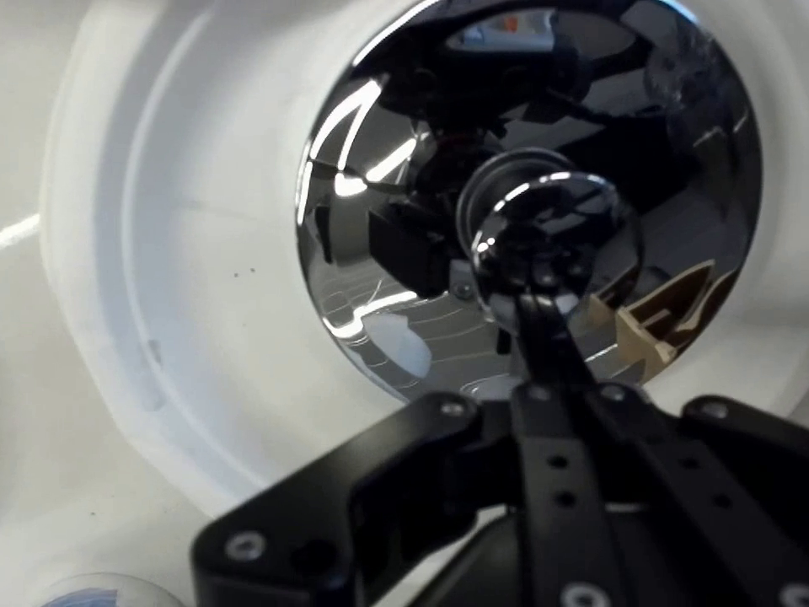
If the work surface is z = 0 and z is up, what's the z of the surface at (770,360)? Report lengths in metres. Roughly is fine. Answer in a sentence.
Its height is 0.02 m.
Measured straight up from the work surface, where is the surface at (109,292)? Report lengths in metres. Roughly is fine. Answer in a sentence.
Its height is 0.02 m.
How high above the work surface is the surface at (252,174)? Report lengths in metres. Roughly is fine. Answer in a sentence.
Its height is 0.00 m.
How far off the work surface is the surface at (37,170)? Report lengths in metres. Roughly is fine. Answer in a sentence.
Its height is 0.00 m.
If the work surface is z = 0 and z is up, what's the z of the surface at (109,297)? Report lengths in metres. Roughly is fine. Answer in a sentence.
Its height is 0.02 m.
